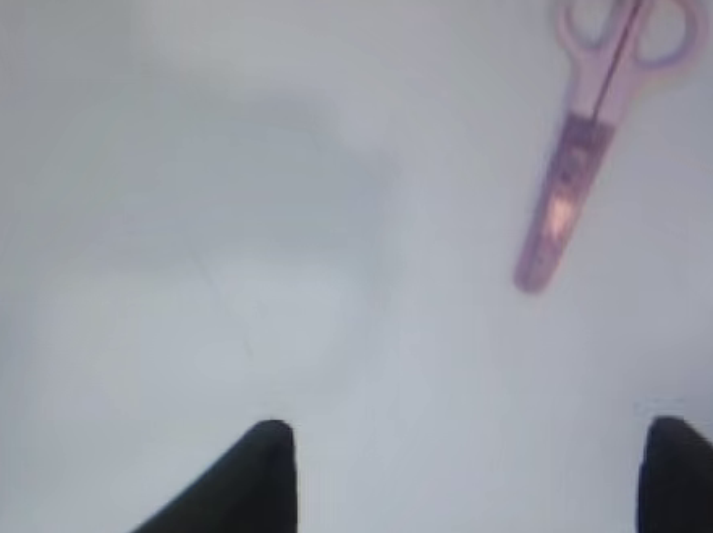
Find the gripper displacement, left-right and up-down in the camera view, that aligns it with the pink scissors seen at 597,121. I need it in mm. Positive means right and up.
+48, +21
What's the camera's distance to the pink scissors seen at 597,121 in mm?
285
